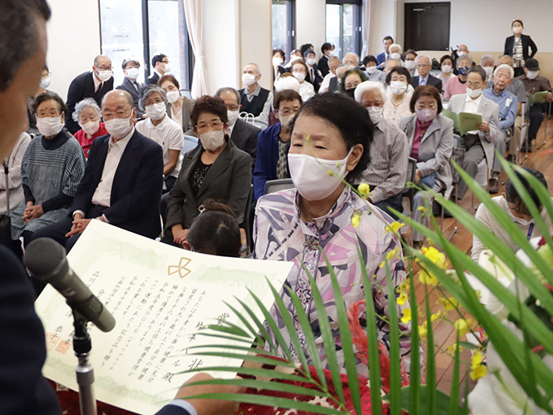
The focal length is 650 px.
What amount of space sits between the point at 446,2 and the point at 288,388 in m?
17.8

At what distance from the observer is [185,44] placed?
10.9 m

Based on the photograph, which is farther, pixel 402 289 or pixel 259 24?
pixel 259 24

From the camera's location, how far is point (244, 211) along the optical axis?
4.04 m

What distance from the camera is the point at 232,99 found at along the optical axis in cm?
549

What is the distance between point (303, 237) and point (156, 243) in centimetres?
89

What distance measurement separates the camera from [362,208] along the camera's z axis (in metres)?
2.04

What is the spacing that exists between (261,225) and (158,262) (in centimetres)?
92

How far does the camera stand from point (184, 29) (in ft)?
35.7

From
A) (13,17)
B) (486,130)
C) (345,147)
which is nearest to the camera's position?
(13,17)

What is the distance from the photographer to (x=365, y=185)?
99 centimetres

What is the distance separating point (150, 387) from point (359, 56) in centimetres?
1653

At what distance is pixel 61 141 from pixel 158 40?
6.55 meters

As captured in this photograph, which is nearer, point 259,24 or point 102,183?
point 102,183

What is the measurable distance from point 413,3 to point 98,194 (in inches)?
589

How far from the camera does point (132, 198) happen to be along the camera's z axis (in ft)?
12.9

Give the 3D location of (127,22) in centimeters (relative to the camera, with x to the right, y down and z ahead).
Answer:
(-231, -287, 980)

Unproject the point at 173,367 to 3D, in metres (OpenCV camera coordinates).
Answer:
(-0.18, 0.27, 1.12)

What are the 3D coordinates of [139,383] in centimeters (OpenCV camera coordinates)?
(-24, 30, 111)

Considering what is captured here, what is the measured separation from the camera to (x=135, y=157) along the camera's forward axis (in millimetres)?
3988

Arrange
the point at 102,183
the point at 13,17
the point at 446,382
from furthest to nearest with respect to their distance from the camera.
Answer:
1. the point at 102,183
2. the point at 446,382
3. the point at 13,17

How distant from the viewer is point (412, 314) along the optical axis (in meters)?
0.61
